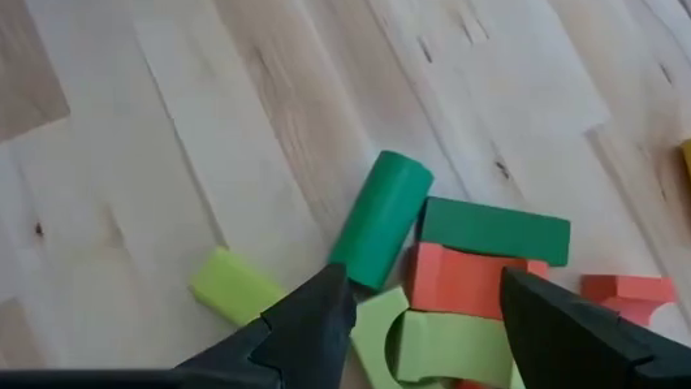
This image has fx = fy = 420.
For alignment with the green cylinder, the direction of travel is left.
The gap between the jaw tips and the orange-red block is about 9.3 cm.
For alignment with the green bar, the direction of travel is right.
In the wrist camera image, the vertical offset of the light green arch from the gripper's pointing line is 6.3 cm down.
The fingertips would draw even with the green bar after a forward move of 9.3 cm.
